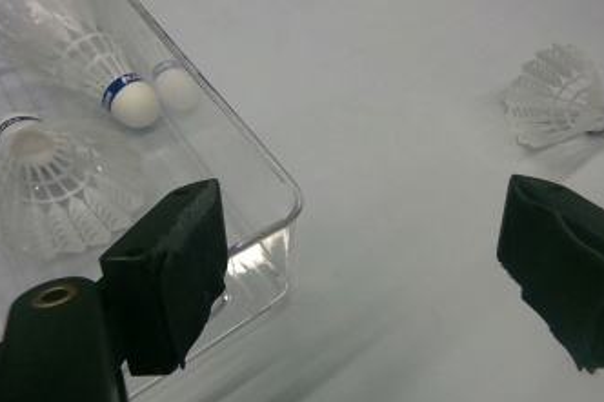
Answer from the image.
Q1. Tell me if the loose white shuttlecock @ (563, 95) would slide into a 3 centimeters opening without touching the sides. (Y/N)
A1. N.

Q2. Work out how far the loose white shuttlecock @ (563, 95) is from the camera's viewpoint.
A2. 27.5 centimeters.

